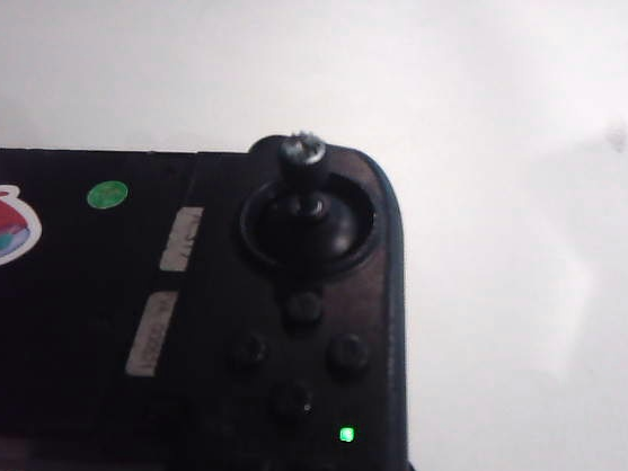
forward gap from the fingertips along the gripper's pointing direction to the reddish sticker	0.050 m
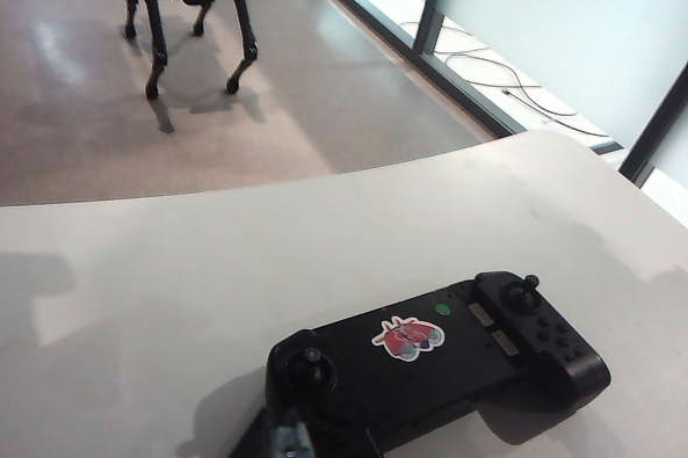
forward gap from the fingertips along the gripper's pointing direction to the reddish sticker	0.206 m
